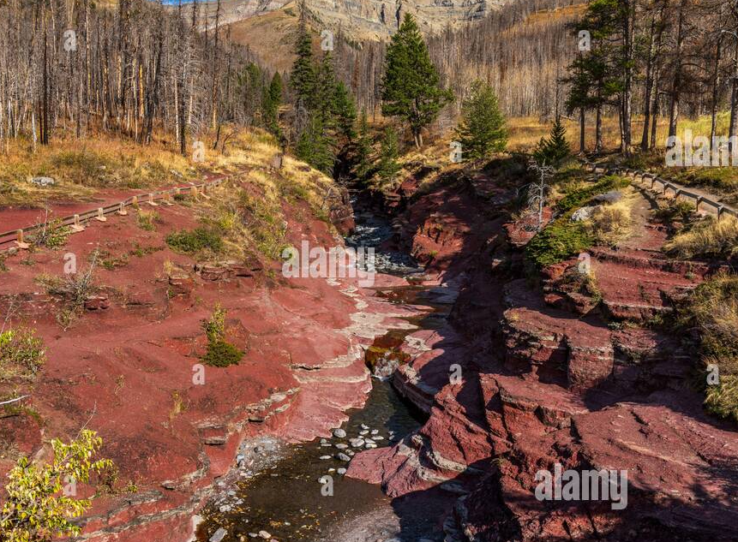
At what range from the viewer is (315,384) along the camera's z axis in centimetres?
2370

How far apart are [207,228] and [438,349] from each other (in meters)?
13.6

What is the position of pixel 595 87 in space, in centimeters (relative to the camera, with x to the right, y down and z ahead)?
(1659, -1345, 4411)

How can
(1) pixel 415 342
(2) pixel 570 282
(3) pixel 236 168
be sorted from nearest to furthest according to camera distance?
(2) pixel 570 282
(1) pixel 415 342
(3) pixel 236 168

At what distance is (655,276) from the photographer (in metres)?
20.3

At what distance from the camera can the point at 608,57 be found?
4246 centimetres

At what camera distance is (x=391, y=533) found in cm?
1481

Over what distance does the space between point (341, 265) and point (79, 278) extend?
24.6 metres

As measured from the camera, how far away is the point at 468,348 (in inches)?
1011

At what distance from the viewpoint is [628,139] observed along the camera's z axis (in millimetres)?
41375

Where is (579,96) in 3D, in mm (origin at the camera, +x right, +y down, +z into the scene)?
(15571, -12976, 44513)

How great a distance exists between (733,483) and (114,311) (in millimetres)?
19389

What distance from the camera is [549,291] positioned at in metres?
22.5

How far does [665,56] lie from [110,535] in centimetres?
4020

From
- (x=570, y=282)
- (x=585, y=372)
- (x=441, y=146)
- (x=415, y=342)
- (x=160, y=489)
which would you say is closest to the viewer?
(x=160, y=489)

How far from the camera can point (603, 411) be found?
14811mm

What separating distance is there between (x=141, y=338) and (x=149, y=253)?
6117mm

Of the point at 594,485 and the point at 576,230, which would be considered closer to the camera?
the point at 594,485

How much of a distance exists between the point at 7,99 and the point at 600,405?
49960 millimetres

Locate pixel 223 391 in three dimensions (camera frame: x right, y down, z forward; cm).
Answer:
(-518, 429, 1955)

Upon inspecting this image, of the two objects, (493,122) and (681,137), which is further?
(493,122)

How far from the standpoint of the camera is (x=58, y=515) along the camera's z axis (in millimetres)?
9592

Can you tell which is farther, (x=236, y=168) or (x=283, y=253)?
(x=236, y=168)
